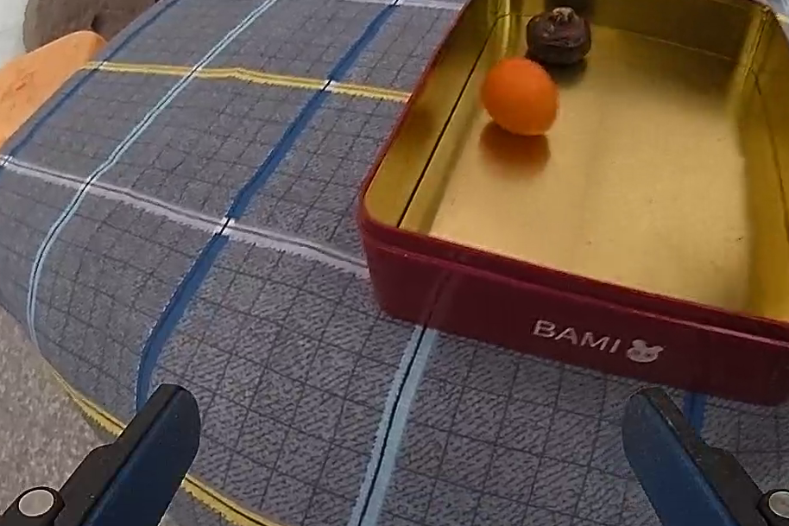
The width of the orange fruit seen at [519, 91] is 37 mm.
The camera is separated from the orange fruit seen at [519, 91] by 237 mm.
